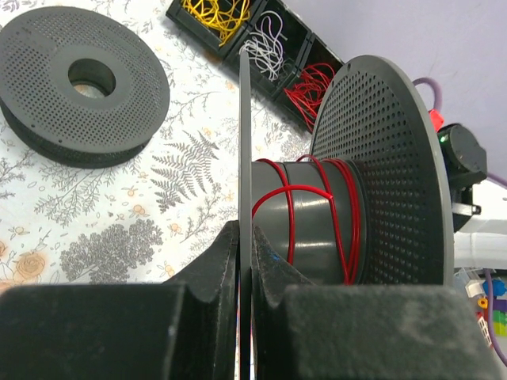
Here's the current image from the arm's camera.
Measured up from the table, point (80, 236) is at 0.0 cm.
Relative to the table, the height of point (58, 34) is 6.6 cm.
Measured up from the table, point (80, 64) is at 5.7 cm.
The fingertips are 32.0 cm off the table.
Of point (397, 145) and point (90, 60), point (90, 60) is lower.
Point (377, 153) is 36.9 cm above the table.
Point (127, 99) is 6.6 cm above the table.
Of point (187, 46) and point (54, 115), point (54, 115) is higher.
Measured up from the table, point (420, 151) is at 39.3 cm.
